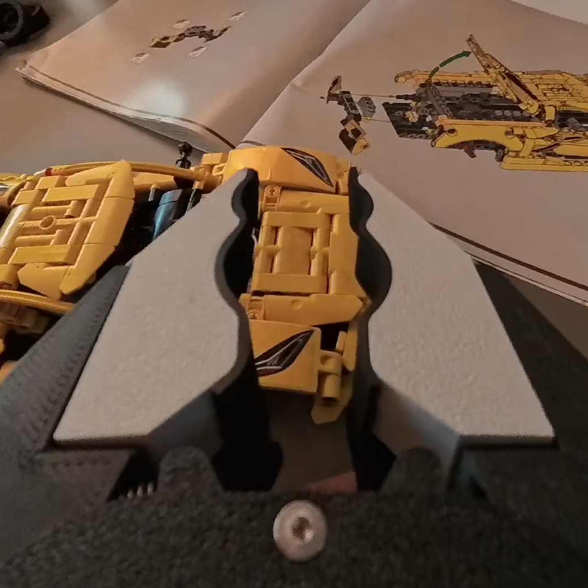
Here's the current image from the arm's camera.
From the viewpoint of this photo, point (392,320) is 83 mm away.
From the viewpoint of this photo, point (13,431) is 69 mm away.
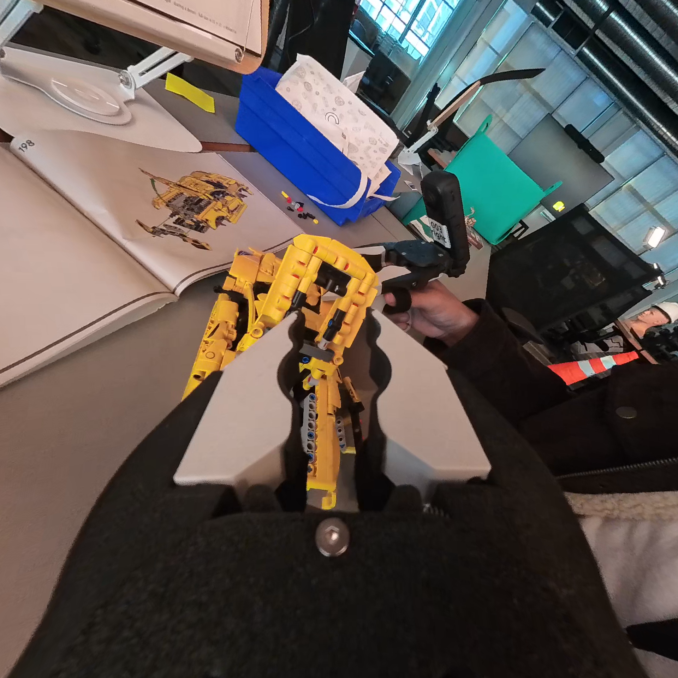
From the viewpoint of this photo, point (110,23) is 245 mm away.
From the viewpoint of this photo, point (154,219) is 290 mm away.
